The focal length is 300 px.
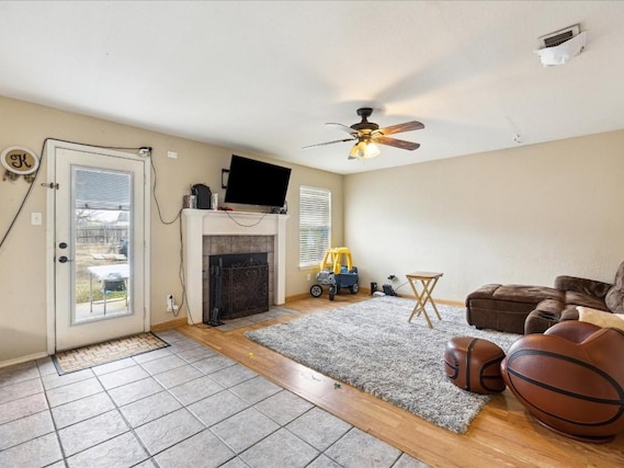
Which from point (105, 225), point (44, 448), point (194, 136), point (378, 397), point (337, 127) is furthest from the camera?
point (194, 136)

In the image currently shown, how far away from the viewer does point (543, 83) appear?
2.60m

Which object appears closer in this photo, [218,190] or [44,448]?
[44,448]

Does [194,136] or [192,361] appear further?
[194,136]

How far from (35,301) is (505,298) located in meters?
5.20

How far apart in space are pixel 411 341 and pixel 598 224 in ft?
9.81

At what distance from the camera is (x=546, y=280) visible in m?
4.38

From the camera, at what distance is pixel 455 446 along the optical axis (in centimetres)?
181

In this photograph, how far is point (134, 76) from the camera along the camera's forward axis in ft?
8.09

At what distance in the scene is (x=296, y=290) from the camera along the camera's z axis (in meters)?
5.69

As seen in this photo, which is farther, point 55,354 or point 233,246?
point 233,246

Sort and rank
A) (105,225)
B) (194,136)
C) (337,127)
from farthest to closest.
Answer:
(194,136) > (105,225) > (337,127)

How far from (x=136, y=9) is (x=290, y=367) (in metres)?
2.88

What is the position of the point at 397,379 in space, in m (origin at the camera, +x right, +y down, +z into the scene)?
(0.72, 1.23, 2.57)

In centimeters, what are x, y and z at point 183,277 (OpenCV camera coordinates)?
(-173, 59, 409)

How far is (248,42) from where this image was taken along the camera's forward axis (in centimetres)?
202

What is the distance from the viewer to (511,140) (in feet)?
14.0

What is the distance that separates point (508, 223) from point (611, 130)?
1.60 meters

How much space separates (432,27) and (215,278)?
146 inches

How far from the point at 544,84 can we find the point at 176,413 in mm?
3920

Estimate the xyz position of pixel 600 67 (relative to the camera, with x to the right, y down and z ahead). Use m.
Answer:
(2.20, -1.27, 2.33)

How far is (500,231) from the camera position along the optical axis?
4749 millimetres

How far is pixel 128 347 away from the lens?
329cm
